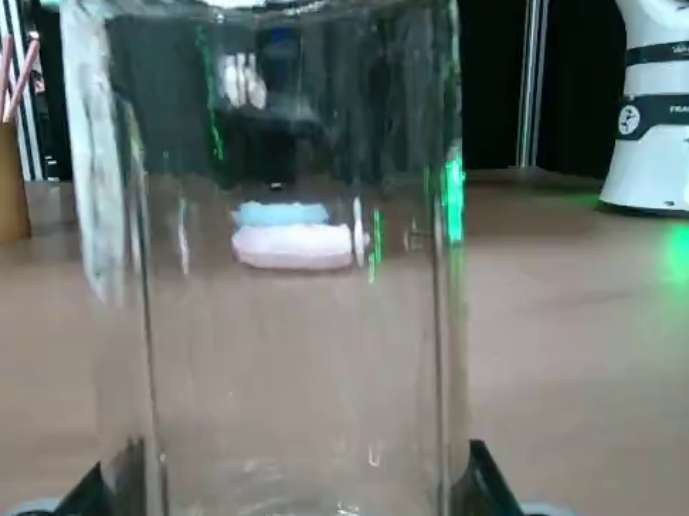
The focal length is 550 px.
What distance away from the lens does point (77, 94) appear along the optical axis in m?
0.101

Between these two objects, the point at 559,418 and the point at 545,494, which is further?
the point at 559,418

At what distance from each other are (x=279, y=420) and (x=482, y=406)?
16.2 cm

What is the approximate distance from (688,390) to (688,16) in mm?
573

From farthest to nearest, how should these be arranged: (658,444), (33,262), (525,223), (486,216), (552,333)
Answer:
(486,216), (525,223), (33,262), (552,333), (658,444)

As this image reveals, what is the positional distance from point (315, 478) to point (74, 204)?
88.8 cm

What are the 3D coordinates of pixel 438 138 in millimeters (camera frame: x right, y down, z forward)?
(19, -24, 112)

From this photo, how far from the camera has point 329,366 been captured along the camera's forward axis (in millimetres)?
115

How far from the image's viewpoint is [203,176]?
0.343ft

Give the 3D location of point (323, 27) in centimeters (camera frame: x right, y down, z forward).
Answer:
(-0.4, -4.2, 10.0)

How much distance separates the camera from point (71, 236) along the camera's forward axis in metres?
0.636

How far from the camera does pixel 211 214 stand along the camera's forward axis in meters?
0.107

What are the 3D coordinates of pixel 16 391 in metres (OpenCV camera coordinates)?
(-0.165, 0.068, 0.271)

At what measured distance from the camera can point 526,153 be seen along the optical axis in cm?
135.5

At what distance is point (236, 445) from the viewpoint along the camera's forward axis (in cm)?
11.5

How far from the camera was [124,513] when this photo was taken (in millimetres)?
117

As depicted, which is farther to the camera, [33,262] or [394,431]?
[33,262]

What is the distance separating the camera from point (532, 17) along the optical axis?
128.1cm

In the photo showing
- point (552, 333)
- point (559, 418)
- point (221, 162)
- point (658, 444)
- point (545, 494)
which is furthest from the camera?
point (552, 333)

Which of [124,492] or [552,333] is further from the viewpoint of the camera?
[552,333]

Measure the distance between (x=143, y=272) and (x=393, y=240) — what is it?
0.165 ft

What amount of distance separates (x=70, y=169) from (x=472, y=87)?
3.047 ft

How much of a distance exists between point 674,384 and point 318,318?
23.6 centimetres
